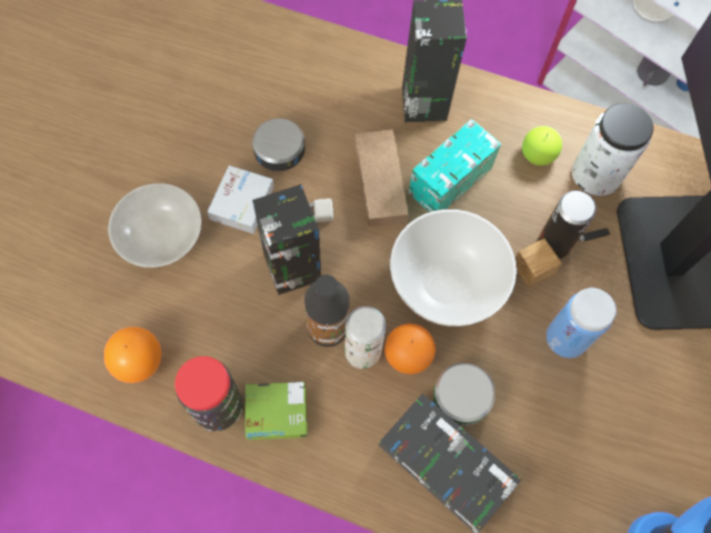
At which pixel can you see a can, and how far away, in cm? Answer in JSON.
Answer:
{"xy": [279, 144], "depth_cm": 126.1}

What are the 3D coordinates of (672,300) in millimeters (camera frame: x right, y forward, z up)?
(477, 1202, -51)

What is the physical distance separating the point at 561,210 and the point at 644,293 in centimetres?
20.9

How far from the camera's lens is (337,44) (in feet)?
4.529

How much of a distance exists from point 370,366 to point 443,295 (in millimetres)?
159

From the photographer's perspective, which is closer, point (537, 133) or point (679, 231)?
point (679, 231)

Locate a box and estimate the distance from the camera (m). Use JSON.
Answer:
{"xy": [432, 59], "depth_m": 1.167}

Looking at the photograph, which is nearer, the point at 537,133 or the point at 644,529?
the point at 644,529

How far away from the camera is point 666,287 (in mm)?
1210

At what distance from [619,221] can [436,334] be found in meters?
0.349

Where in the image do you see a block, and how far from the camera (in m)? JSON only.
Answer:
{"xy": [537, 262], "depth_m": 1.180}

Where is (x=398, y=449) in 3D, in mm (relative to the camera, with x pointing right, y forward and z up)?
(59, 1081, -251)

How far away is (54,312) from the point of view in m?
1.181

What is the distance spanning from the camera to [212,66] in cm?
135.8

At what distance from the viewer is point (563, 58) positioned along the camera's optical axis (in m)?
2.253

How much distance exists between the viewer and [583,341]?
109.2 cm

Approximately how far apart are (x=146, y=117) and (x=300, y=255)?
0.428m

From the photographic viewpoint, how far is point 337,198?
1266mm

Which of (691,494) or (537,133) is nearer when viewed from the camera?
(691,494)

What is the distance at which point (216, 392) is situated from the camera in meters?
0.992
